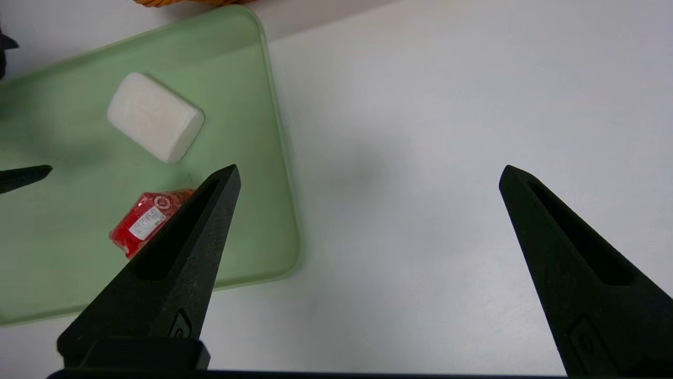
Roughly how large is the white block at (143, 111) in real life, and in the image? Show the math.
Real span ≈ 9.0 cm
Edges: (115, 92), (191, 142)
Span in pixels = √((191 - 115)² + (142 - 92)²) = 91 px
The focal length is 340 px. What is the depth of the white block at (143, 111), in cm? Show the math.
Depth = focal length · real span / span in pixels = 340 · 9.0 / 91 = 33.6 cm
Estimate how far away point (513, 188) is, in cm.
11.1
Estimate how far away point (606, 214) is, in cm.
27.3
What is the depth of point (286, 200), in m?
0.324
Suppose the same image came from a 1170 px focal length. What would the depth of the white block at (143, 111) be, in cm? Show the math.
Depth = focal length · real span / span in pixels = 1170 · 9.0 / 91 = 115.7 cm
